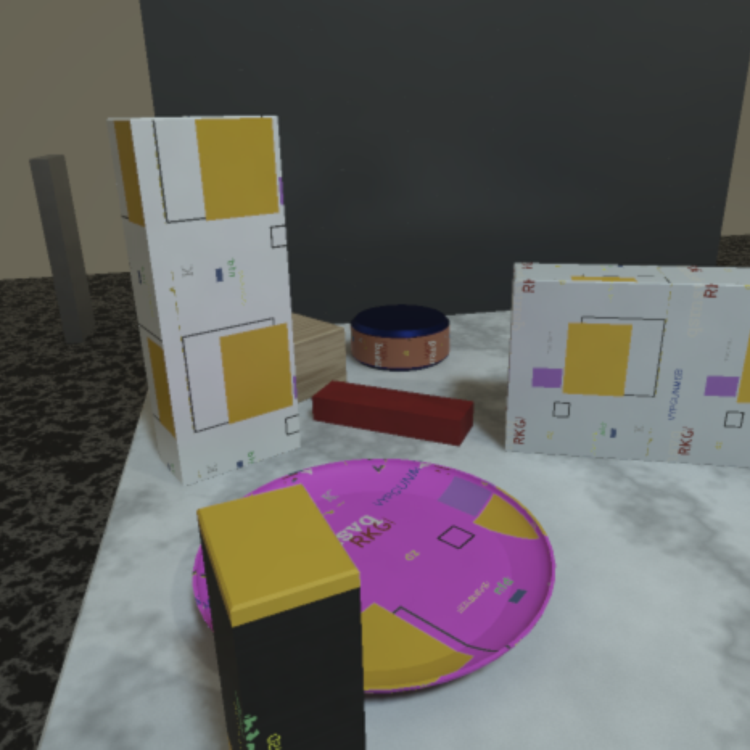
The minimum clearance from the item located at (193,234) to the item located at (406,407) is 2.7 centimeters.
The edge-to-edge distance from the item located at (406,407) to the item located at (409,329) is 6.8 centimeters.
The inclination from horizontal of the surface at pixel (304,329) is 0°.
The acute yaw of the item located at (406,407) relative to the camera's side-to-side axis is 24°.
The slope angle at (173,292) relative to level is 90°.
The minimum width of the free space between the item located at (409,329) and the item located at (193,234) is 12.0 centimeters.
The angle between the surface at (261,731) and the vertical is 0°.
